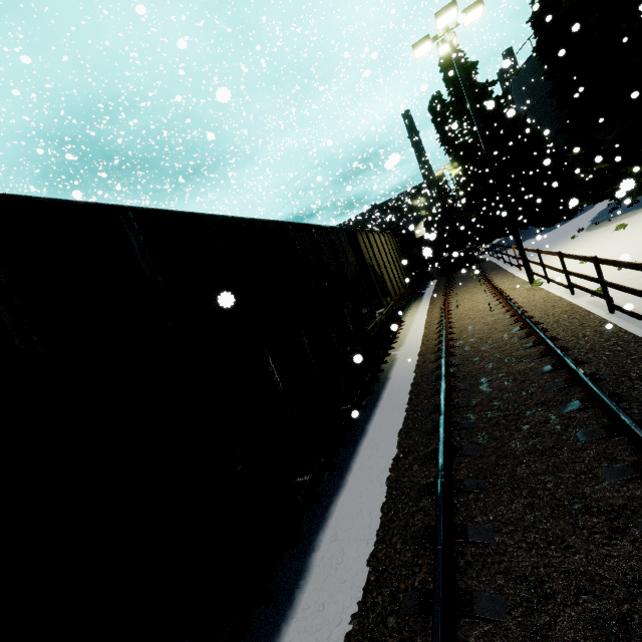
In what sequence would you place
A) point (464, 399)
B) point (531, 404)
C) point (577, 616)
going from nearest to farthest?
point (577, 616)
point (531, 404)
point (464, 399)

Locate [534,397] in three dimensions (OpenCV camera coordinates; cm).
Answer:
(341, 123, 514)

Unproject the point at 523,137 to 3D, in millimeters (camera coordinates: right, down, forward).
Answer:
(14020, -12698, 22266)

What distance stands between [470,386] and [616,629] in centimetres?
431

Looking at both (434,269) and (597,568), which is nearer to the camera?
(597,568)

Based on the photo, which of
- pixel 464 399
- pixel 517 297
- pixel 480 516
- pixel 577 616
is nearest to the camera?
pixel 577 616

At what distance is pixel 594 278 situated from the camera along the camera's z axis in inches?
307

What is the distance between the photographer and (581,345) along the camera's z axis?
612 centimetres

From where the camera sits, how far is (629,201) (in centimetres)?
1089

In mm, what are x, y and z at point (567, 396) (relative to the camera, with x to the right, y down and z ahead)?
(3695, 1136, 4816)

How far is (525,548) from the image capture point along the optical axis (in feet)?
9.63

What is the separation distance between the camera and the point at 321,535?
4035mm

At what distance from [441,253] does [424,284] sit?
3505mm

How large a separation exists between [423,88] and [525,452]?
9.09 metres

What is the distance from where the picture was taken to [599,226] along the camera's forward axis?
52.0ft

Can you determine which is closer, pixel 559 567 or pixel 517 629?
pixel 517 629

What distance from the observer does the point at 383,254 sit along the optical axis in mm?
13953

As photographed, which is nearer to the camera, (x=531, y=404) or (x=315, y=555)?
(x=315, y=555)

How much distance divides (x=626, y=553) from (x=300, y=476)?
4199 millimetres

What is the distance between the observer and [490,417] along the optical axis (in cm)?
508

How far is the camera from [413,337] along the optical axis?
38.7ft

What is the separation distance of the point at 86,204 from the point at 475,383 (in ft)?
21.7

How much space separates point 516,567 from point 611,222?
1859cm
